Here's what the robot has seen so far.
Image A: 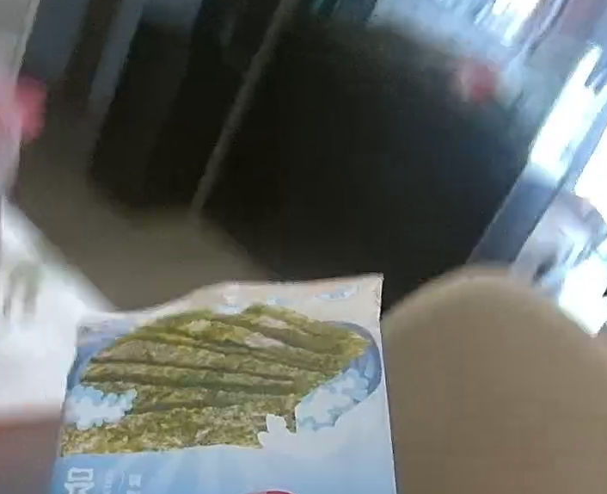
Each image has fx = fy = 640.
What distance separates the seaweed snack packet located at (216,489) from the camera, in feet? Looks like 0.4 feet.
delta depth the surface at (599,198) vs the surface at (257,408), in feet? The gap is 11.0 feet.
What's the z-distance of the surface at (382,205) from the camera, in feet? About 6.7 feet from the camera.
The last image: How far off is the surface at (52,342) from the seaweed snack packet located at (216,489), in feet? Around 1.0 feet, point to point.
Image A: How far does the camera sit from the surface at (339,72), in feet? The depth is 6.8 feet.
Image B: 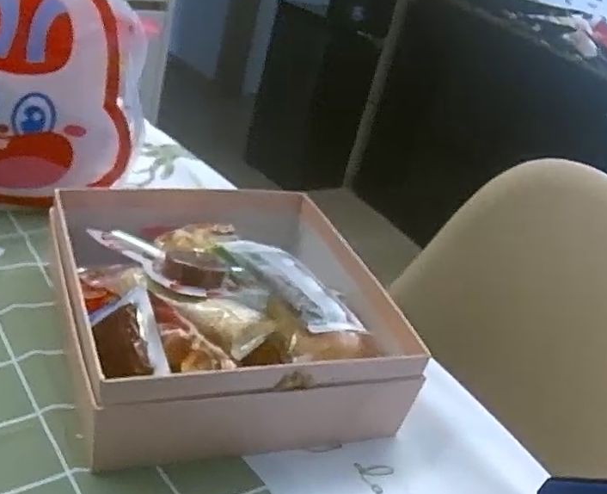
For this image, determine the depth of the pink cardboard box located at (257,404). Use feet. It's roughly 1.1 feet from the lens.
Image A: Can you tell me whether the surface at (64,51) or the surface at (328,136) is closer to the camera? The surface at (328,136) is closer to the camera.
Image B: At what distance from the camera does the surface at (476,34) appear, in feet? Roughly 6.9 feet from the viewpoint.
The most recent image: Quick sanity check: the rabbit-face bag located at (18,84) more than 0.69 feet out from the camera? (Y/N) Y
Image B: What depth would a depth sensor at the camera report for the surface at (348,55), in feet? Looks like 7.8 feet.
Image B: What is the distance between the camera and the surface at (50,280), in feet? Depth: 1.5 feet.
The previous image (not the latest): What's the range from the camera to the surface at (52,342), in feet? Its depth is about 1.3 feet.
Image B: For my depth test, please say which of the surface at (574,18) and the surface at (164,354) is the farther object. I think the surface at (574,18).
